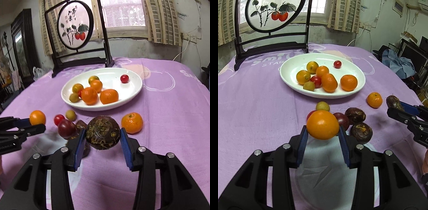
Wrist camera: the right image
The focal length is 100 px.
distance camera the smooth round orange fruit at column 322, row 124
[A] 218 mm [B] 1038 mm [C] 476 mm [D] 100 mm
D
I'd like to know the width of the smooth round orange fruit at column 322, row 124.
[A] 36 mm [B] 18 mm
A
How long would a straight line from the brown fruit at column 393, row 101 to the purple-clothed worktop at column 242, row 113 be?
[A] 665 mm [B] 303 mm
B
